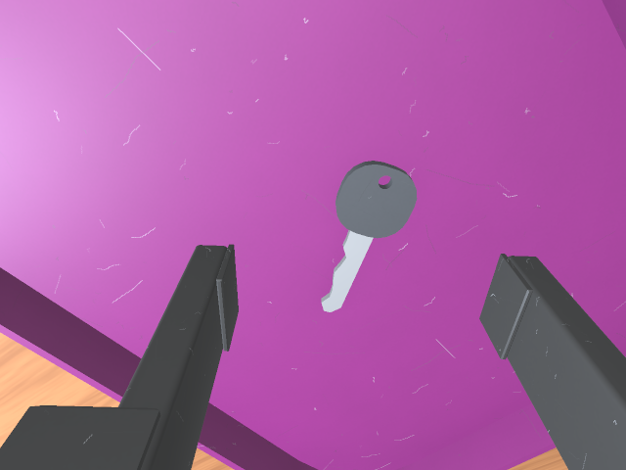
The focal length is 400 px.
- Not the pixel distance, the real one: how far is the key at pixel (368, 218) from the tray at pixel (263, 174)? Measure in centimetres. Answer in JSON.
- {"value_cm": 3.3}
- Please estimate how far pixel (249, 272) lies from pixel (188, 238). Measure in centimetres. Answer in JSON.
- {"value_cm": 2.2}
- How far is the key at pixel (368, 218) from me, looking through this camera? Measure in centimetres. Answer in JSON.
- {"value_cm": 11.7}
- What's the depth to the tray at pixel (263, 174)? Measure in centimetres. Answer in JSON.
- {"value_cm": 11.3}
